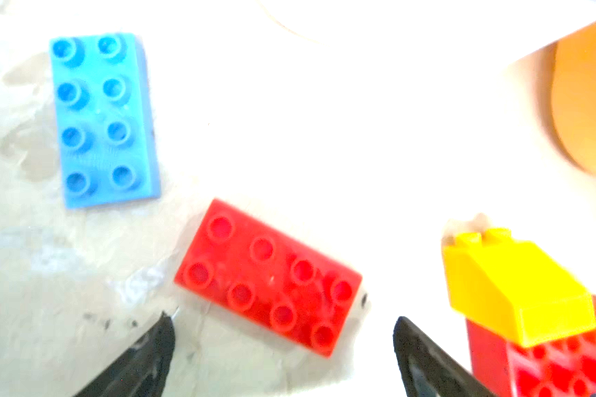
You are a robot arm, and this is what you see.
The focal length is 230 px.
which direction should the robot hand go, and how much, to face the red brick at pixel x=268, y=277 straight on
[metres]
Slide 0.005 m left and 0.022 m up.
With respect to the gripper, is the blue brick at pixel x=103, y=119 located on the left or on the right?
Left, I think.
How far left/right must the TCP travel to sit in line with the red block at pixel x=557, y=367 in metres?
0.114 m right, approximately.
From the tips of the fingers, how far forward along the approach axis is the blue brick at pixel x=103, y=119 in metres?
0.033 m.
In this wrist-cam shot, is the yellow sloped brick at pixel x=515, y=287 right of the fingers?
yes
